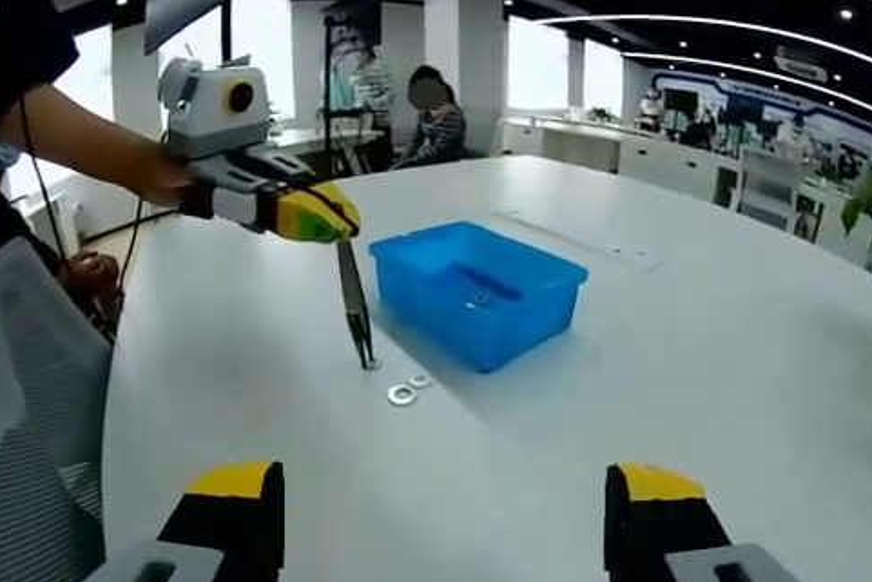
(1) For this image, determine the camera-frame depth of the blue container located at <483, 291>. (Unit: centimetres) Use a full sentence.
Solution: The camera is separated from the blue container located at <483, 291> by 37.9 centimetres.
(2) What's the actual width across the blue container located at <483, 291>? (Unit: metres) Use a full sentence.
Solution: Width-wise, the blue container located at <483, 291> comes in at 0.183 metres.
